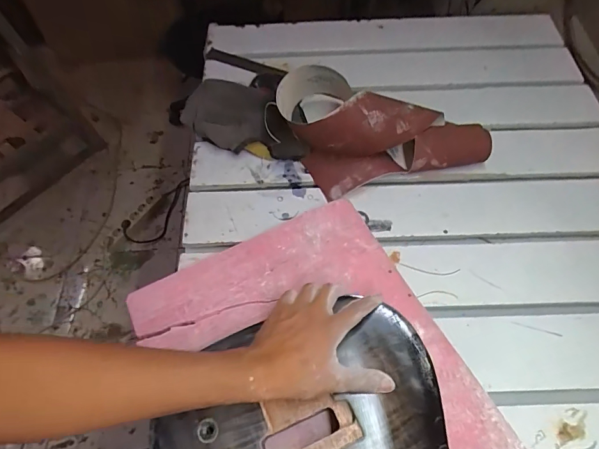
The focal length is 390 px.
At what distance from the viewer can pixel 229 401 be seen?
350mm

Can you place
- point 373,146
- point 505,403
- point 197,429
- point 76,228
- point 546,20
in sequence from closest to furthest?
point 197,429, point 505,403, point 373,146, point 546,20, point 76,228

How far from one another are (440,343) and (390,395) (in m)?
0.107

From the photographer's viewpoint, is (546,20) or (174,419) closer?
(174,419)

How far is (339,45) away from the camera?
0.769 metres

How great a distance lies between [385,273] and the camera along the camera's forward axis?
50.7cm

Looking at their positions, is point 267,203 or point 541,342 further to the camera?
point 267,203

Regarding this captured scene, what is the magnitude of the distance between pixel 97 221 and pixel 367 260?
52.55 inches

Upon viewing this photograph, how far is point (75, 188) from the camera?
1.567 meters

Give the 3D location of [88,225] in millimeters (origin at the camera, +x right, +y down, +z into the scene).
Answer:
(-831, 6, 1517)

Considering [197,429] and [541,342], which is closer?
[197,429]

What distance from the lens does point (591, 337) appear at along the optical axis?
0.471 metres

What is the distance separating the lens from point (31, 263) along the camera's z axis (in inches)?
56.32

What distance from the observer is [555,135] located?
0.649 metres

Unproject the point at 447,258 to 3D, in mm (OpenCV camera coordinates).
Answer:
(204, 47, 531)

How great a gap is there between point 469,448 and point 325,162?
42.2cm

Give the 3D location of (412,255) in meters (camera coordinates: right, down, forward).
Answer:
(0.156, 0.044, 0.533)

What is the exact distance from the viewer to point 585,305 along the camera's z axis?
494 millimetres

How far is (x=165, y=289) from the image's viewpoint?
0.504 meters

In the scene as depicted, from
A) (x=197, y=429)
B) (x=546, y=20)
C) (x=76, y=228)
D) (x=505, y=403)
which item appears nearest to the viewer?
(x=197, y=429)

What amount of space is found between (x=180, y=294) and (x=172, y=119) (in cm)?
148.4

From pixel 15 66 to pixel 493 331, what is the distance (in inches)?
85.55

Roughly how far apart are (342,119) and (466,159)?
215mm
